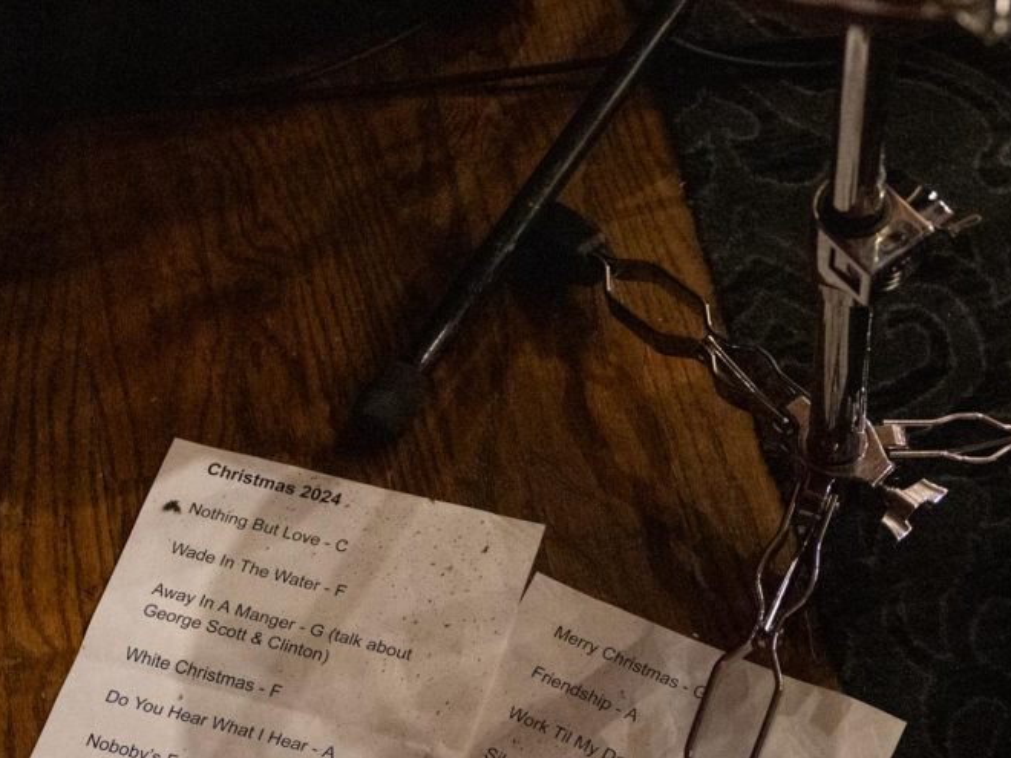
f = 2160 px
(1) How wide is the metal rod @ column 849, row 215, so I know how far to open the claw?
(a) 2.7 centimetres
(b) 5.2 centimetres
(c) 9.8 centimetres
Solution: a
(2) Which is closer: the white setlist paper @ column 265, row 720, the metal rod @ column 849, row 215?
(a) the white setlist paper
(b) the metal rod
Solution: b
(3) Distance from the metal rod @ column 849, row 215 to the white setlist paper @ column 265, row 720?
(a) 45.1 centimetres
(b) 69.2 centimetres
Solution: a
